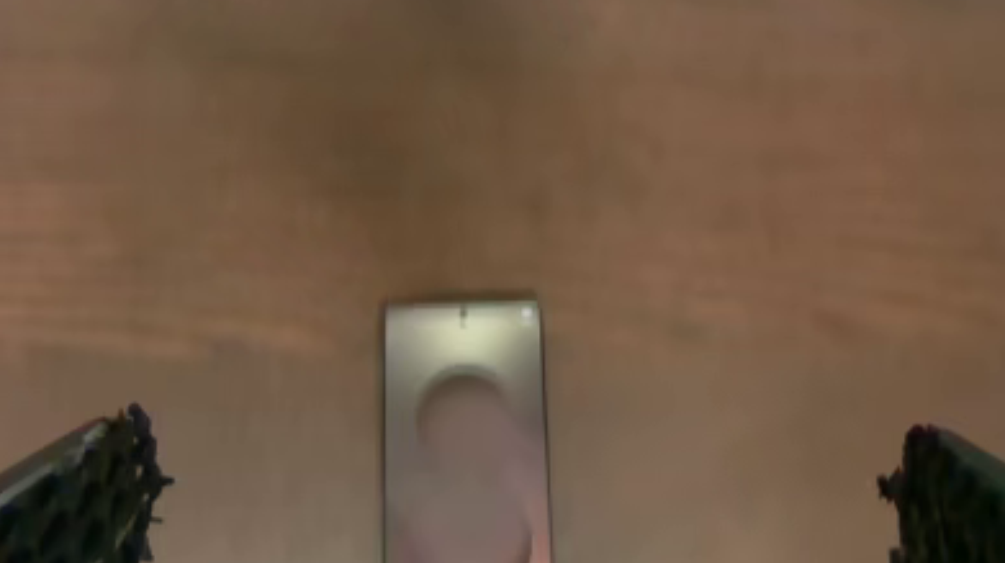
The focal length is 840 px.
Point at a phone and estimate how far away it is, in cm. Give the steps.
Position in the image: (466, 422)
Endpoints: (384, 469), (546, 469)
Size in the image = 546 - 384 = 162 px
Physical size ≈ 7.4 cm
Distance = focal length * physical size / size in the image = 840 * 7.4 / 162 = 38.4 cm
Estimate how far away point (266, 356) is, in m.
0.388
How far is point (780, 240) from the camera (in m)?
0.450
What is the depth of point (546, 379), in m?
0.406
